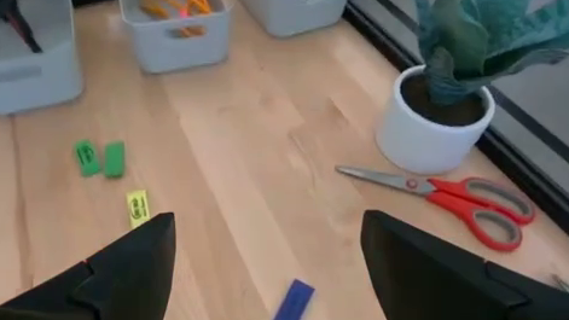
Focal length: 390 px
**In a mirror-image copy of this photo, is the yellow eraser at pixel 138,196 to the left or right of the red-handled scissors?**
right

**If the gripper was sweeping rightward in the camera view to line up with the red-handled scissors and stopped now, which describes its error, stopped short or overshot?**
stopped short

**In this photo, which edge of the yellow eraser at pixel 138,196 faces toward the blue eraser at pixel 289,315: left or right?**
right

